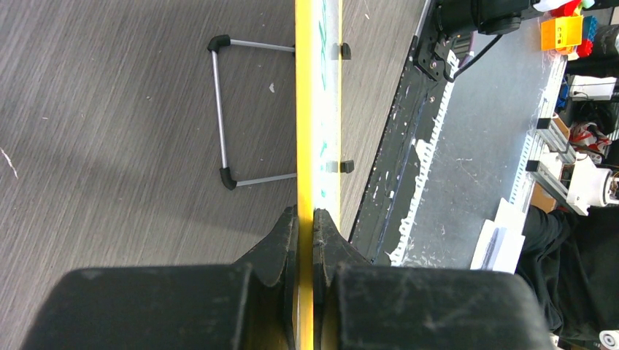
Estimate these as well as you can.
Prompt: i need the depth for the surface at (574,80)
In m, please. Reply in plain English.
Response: In camera coordinates, the surface at (574,80) has a depth of 2.972 meters.

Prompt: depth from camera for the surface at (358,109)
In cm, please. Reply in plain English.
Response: Along the camera's viewing axis, the surface at (358,109) is 44.2 centimeters out.

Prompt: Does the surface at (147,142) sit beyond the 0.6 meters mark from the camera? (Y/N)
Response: N.

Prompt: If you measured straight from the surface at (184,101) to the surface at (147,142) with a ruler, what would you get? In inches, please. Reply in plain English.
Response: The direct distance between the surface at (184,101) and the surface at (147,142) works out to 2.1 inches.

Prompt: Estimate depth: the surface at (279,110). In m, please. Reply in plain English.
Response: Along the camera's viewing axis, the surface at (279,110) is 0.369 meters out.

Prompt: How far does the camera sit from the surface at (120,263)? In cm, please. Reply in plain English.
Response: Along the camera's viewing axis, the surface at (120,263) is 29.1 centimeters out.

